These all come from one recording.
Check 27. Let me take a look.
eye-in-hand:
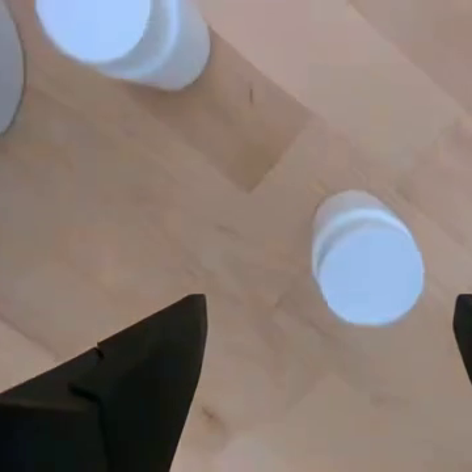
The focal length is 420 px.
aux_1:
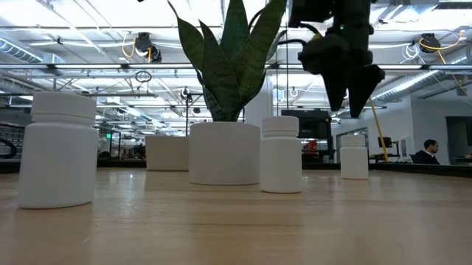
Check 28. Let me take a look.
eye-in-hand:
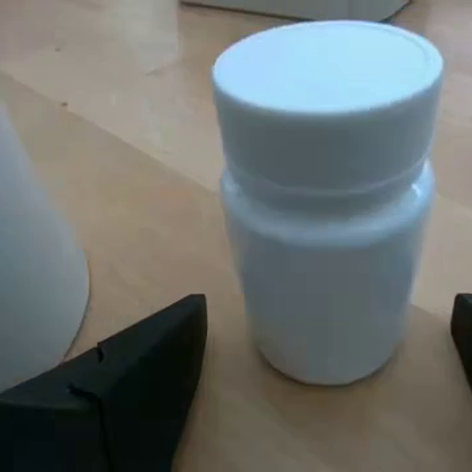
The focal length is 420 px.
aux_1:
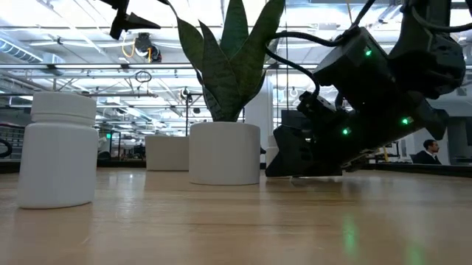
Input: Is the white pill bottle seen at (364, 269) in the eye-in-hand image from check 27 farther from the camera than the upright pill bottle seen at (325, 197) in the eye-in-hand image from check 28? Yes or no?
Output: yes
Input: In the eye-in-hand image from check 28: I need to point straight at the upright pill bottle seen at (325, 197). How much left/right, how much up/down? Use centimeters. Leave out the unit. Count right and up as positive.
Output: -0.5, 4.0
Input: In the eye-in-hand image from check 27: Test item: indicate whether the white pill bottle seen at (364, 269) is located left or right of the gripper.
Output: right
